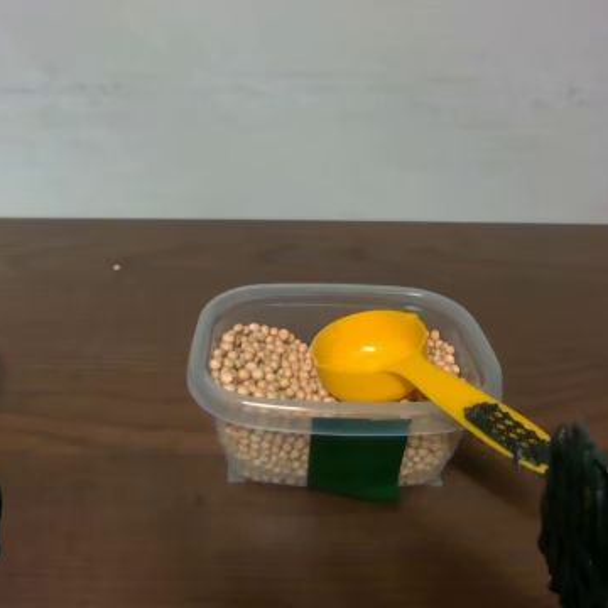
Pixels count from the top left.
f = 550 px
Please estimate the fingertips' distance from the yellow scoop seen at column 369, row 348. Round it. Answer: 21 centimeters
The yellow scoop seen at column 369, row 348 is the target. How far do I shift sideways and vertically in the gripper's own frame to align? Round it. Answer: right 6 centimeters / down 7 centimeters
